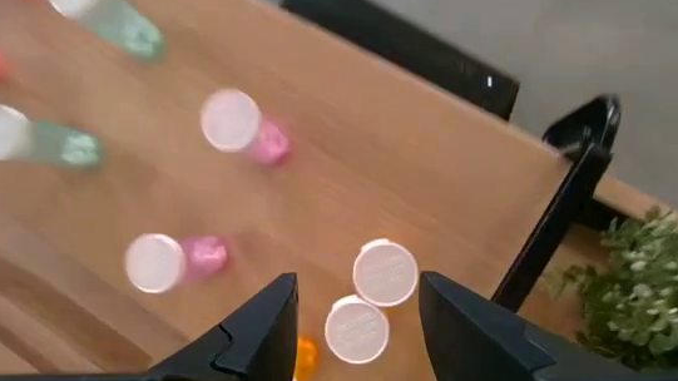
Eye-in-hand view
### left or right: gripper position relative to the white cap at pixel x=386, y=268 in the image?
Left.

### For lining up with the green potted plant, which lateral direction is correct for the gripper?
Right.

